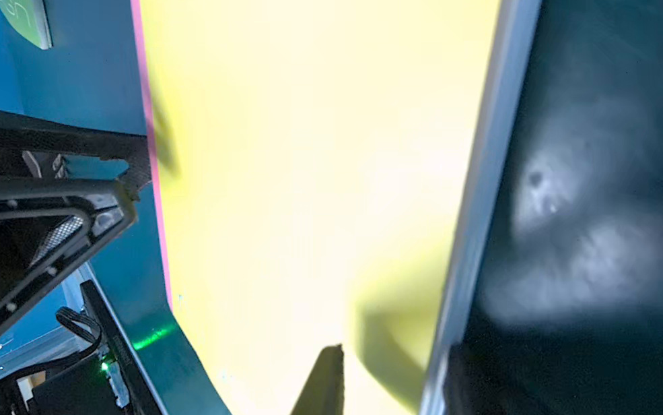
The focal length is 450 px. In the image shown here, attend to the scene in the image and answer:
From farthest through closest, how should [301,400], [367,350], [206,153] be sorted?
[206,153] → [367,350] → [301,400]

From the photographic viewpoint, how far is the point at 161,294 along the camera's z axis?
282mm

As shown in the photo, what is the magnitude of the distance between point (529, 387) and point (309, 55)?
7.2 cm

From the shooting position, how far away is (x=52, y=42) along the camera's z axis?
305 millimetres

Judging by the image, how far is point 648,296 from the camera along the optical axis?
0.201ft

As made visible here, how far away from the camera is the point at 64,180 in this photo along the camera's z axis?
15.1 cm

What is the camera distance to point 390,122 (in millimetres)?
81

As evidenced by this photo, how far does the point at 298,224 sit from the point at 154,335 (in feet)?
0.810

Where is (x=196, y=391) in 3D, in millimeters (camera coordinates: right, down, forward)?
(-73, 93, 281)

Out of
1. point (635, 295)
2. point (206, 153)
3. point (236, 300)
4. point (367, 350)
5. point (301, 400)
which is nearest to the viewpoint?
point (635, 295)

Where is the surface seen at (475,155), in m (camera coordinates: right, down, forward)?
(0.023, -0.008, 0.070)

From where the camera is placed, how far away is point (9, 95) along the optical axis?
53.7 cm

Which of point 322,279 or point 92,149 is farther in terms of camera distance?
point 92,149

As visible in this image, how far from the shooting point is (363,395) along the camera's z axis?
0.397 feet

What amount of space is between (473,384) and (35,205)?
136 millimetres

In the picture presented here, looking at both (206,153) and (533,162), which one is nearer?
(533,162)

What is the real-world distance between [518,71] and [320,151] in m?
0.049

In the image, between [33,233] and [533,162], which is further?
[33,233]

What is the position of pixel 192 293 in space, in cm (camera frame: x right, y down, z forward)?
(-5.9, 3.2, 21.1)

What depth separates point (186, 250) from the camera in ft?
0.656

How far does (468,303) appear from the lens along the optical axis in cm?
8.6

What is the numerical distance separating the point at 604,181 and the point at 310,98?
5.9cm
